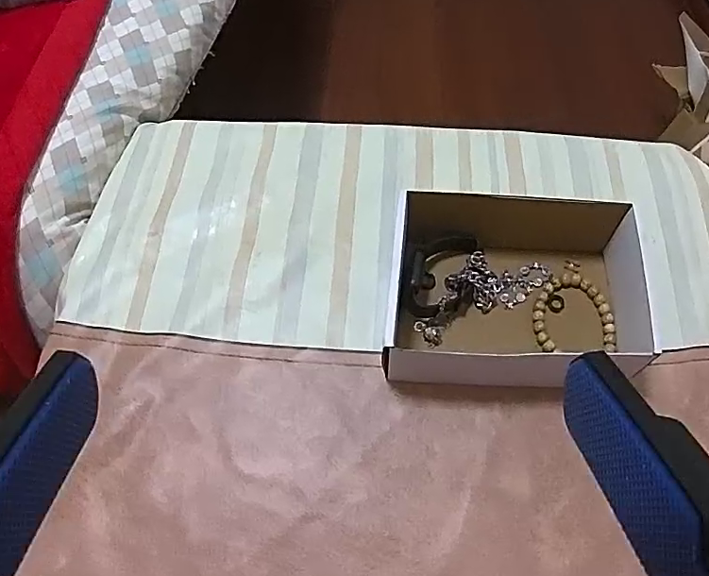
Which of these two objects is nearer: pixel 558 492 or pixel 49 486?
pixel 49 486

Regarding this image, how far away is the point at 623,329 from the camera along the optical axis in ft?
1.32

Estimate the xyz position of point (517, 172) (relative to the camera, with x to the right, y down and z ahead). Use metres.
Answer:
(0.147, -0.100, 0.495)

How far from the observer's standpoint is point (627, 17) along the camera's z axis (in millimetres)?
1253

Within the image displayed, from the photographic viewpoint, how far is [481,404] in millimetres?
407

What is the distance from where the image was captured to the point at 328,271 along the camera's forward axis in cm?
46.0

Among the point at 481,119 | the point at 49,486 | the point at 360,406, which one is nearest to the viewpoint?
the point at 49,486

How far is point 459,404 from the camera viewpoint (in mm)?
408

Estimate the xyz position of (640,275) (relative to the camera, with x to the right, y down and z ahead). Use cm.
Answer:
(20.2, -0.2, 37.6)

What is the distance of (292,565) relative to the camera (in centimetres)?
36.1

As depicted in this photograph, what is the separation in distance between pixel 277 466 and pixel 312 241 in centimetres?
18.5

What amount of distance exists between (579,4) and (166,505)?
143.9cm

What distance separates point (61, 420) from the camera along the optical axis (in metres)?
0.10

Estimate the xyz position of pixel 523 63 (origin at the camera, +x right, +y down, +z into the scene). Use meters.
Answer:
(0.384, -0.487, 1.181)

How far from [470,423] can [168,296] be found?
25.3 cm

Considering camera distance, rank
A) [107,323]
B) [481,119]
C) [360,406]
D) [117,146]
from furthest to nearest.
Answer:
[481,119] → [117,146] → [107,323] → [360,406]

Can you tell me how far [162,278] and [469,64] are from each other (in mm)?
957

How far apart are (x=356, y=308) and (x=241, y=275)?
0.10m

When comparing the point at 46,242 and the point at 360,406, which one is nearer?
the point at 360,406

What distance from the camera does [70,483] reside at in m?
0.38

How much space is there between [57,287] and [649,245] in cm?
52.4

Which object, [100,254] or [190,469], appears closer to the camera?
[190,469]

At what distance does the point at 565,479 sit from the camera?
37.8 centimetres
